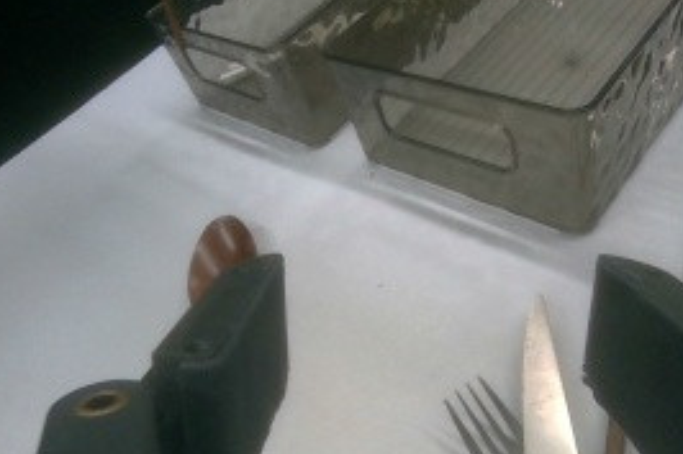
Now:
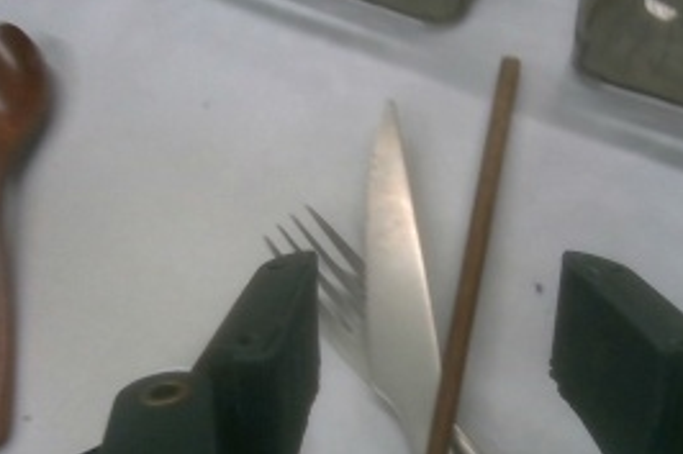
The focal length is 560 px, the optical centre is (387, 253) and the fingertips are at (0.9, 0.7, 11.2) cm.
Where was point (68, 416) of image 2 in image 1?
out of view
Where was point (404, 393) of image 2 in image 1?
out of view
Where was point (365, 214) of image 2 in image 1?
[521, 386]
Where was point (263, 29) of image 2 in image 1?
[426, 229]
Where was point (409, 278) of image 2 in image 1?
[560, 442]
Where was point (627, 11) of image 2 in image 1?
out of view
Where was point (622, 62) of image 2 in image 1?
out of view
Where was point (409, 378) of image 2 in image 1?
out of view
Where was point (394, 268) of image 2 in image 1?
[547, 433]
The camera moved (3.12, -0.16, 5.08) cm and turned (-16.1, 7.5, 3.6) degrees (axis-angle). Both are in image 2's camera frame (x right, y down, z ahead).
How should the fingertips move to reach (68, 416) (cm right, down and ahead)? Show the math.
In image 1: out of view, so can't triangulate
Depth by eye ≈ 18.6 cm
Right of the camera = (x - centre x) * depth / focal length = (68 - 387) * 18.6 / 560 = -10.6 cm
Down from the camera = (y - centre y) * depth / focal length = (416 - 253) * 18.6 / 560 = 5.4 cm
Offset = (right, down, depth) - fingertips = (-10.6, 5.4, 18.6) - (0.9, 0.7, 11.2) = (-11.5, 4.7, 7.4) cm
Would the fingertips close on that exact spot? no
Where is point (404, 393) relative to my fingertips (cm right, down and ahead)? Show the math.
In image 1: out of view, so can't triangulate
Depth by eye ≈ 16.0 cm
Right of the camera = (x - centre x) * depth / focal length = (404 - 387) * 16.0 / 560 = 0.5 cm
Down from the camera = (y - centre y) * depth / focal length = (393 - 253) * 16.0 / 560 = 4.0 cm
Offset = (right, down, depth) - fingertips = (0.5, 4.0, 16.0) - (0.9, 0.7, 11.2) = (-0.4, 3.3, 4.8) cm
Would the fingertips close on that exact spot? no
